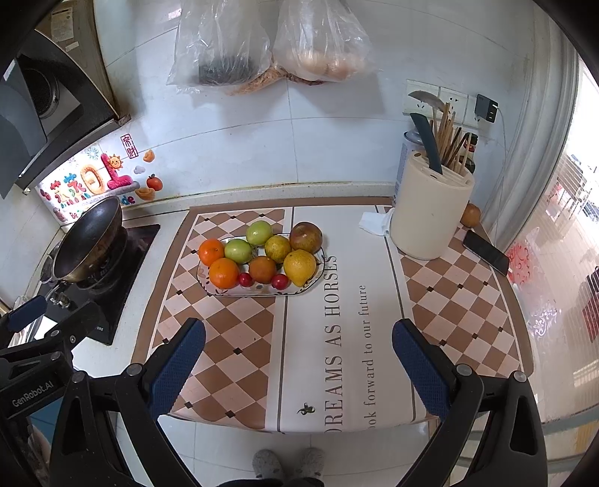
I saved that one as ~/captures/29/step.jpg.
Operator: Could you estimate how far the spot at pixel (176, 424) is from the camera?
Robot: around 0.860 meters
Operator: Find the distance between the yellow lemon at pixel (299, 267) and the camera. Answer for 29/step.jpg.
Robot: around 0.420 meters
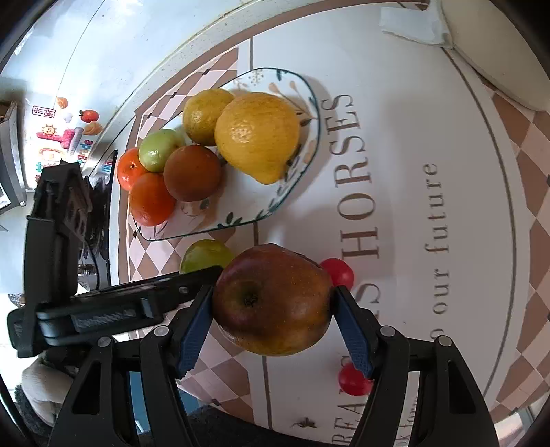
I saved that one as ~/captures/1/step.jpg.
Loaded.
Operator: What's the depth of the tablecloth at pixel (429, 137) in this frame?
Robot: around 0.117 meters
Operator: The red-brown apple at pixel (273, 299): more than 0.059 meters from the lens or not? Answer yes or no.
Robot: yes
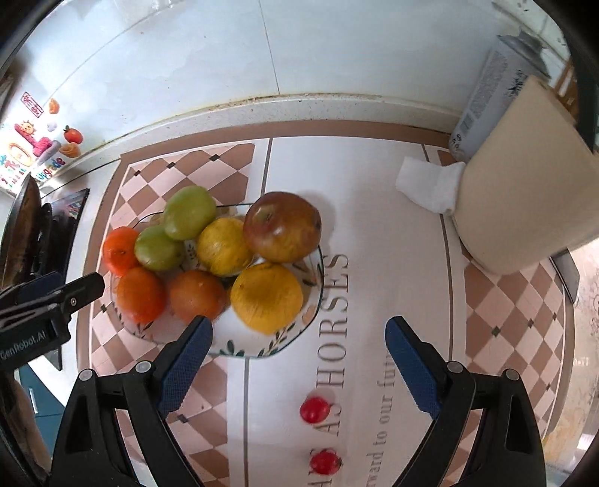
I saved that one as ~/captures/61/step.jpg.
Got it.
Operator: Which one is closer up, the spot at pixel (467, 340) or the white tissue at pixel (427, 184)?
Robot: the spot at pixel (467, 340)
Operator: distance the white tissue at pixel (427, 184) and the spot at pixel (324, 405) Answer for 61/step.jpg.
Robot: around 0.276 meters
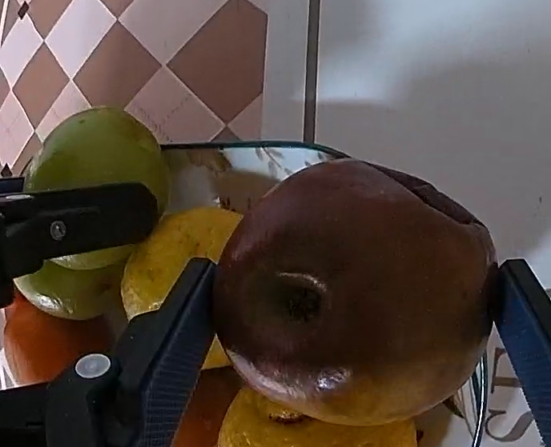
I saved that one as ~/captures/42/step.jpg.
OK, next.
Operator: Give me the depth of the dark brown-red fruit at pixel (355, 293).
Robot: around 0.088 meters
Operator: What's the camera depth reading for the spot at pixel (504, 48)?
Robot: around 0.143 meters
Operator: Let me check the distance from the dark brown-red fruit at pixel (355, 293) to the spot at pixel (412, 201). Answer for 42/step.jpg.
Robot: around 0.023 meters
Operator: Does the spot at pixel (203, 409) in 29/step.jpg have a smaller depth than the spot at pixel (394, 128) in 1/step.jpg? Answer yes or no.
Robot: no
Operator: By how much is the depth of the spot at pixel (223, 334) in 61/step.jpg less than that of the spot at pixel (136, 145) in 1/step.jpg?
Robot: 0.116 meters
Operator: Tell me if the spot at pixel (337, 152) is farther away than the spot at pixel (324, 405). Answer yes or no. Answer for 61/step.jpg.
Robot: yes
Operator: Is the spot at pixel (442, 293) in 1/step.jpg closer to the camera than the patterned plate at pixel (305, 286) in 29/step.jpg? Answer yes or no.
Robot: yes
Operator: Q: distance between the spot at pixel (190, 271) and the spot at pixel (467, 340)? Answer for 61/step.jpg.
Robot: around 0.309 meters
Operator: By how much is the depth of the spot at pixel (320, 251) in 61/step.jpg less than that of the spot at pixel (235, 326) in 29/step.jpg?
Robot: 0.199 meters
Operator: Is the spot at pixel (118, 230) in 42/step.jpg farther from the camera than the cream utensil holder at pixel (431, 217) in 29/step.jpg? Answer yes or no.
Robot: no
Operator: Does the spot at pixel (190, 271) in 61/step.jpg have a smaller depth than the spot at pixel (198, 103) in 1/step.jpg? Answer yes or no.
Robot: no
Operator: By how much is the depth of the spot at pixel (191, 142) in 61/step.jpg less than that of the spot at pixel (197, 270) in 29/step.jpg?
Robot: 0.149 meters
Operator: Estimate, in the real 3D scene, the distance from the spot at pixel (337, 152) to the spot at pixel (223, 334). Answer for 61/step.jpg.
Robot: around 0.262 meters
